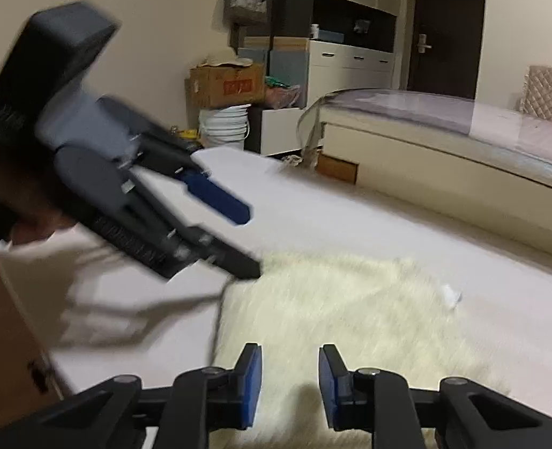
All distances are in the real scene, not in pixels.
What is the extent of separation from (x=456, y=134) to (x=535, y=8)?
62.07 inches

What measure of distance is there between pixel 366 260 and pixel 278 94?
7.743ft

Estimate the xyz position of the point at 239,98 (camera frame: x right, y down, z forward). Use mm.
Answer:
(-219, -755, 2294)

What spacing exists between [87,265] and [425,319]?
0.252 metres

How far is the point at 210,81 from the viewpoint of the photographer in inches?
84.44

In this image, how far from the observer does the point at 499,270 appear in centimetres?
31.6

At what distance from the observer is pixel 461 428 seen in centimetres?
6.3

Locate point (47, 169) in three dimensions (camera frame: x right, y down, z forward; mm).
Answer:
(-115, -30, 175)

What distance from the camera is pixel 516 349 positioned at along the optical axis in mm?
217

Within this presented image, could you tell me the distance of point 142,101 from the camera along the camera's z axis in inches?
83.70

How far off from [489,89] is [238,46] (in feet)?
5.465

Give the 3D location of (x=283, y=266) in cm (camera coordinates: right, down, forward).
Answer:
(0.5, 2.9, 26.8)

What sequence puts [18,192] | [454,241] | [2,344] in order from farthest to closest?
[2,344] → [454,241] → [18,192]

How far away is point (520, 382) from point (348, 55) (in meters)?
2.981

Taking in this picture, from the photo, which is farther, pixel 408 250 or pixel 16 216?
pixel 408 250

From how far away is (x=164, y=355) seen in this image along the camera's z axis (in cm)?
20.8

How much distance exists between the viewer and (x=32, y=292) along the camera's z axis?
252mm

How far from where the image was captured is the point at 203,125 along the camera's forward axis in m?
2.312

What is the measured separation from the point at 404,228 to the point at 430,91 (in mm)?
3302

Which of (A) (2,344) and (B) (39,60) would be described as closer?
(B) (39,60)

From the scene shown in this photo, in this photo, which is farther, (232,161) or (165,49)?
(165,49)

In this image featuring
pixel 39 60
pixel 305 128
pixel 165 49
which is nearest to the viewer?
pixel 39 60

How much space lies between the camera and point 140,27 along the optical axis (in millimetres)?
1944
